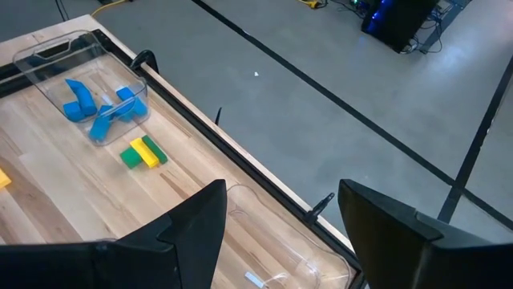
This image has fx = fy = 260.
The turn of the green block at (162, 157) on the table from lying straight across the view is 46°.
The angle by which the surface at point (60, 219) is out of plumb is 90°.
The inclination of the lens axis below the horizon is 57°.
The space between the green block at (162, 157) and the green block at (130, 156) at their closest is 2.7 centimetres.
